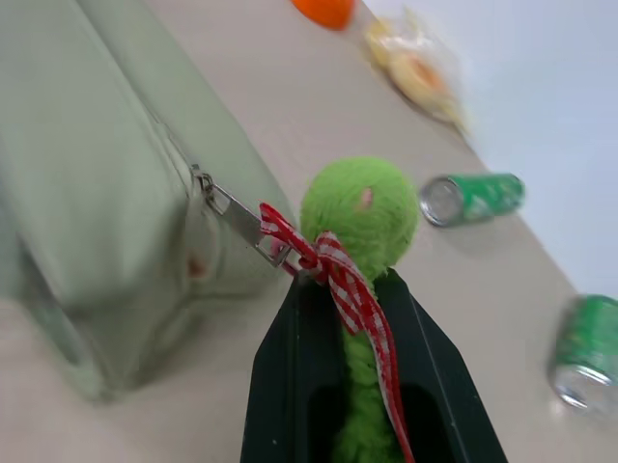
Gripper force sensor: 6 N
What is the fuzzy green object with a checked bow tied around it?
It is a green plush toy, apparently a keychain attached to a zipper pull.
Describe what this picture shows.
A dark gripper is at a fuzzy green plush with a red checked ribbon beside a pale green zippered bag, with green cans and a plastic-wrapped item lying on a beige surface behind.
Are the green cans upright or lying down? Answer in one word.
Lying
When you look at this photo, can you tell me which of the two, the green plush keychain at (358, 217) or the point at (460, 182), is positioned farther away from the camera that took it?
The point at (460, 182)
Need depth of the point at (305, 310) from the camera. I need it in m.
0.070 m
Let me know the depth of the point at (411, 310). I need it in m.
0.071 m
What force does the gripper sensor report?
6 N
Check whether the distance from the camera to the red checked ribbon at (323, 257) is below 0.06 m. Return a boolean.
False
